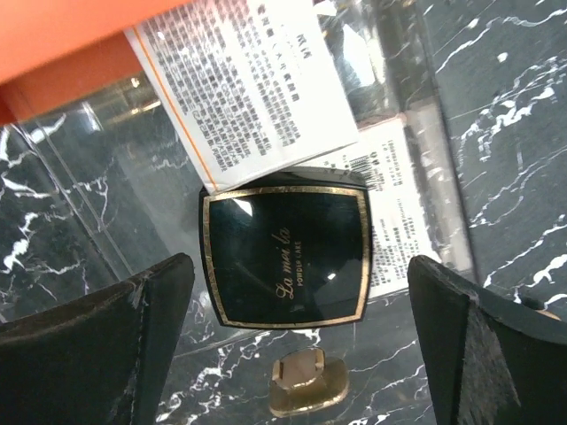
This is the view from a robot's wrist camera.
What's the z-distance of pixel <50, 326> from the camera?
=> About 83 millimetres
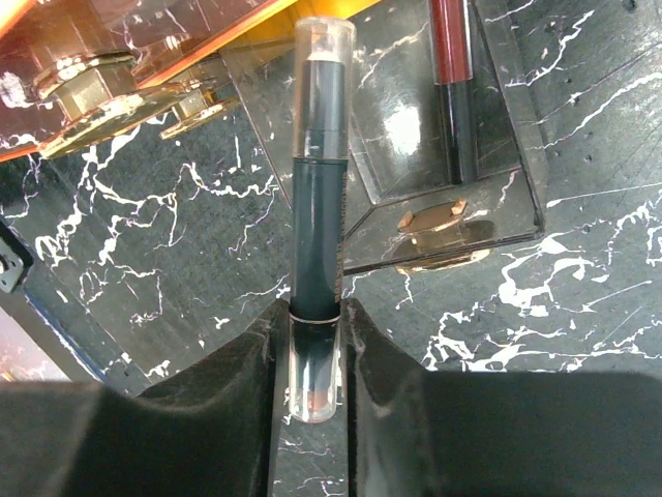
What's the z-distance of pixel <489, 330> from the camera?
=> About 223 millimetres
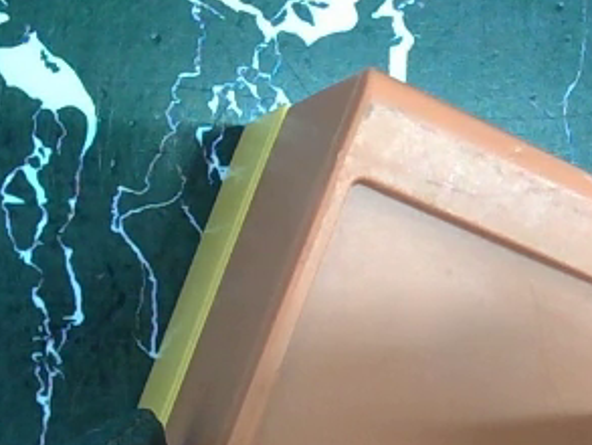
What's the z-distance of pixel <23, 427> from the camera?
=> About 261 millimetres
